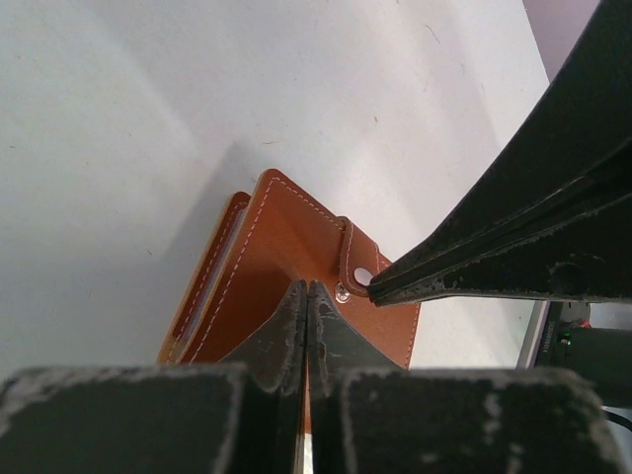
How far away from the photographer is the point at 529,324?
1.148 ft

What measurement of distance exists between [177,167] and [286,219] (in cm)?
4.2

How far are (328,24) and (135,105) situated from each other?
0.114 m

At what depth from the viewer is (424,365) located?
24.3 cm

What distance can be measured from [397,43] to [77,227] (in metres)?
0.206

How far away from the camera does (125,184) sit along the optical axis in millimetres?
133

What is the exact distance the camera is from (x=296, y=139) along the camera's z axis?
0.610ft

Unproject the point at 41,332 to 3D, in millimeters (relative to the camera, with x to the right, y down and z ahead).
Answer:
(-74, 26, 113)

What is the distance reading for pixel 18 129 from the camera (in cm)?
11.4

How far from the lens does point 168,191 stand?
142 mm

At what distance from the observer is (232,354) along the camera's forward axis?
0.272ft

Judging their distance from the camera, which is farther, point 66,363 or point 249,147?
point 249,147

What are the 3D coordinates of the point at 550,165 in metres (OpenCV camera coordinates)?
(0.048, -0.015, 0.086)

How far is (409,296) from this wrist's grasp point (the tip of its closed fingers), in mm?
35

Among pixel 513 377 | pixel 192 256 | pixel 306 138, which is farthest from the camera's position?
pixel 306 138

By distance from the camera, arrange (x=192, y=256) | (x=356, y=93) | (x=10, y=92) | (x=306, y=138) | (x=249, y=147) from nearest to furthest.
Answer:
(x=10, y=92), (x=192, y=256), (x=249, y=147), (x=306, y=138), (x=356, y=93)

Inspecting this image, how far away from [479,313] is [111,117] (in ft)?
0.826

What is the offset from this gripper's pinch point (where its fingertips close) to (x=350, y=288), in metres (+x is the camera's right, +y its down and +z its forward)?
(0.016, 0.001, 0.012)

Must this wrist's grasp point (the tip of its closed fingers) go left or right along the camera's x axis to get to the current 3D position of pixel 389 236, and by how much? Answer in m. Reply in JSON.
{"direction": "right", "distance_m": 0.042}

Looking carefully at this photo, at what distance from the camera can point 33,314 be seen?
0.368 ft

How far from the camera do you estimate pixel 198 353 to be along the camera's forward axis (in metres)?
0.123

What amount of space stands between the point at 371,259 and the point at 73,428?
14.9 cm

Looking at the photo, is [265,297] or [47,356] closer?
[47,356]

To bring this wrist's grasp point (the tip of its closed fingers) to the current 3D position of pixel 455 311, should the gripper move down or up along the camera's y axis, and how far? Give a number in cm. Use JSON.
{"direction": "down", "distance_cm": 2.9}

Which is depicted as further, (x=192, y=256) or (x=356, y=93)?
(x=356, y=93)

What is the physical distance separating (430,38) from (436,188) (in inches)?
3.97

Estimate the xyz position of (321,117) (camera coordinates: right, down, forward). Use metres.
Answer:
(0.002, -0.056, 0.199)
